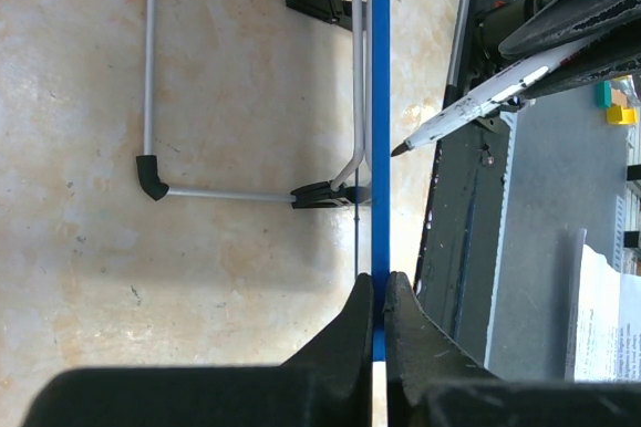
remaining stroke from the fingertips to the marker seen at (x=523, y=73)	0.07 m
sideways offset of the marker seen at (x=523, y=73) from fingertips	right by 0.05 m
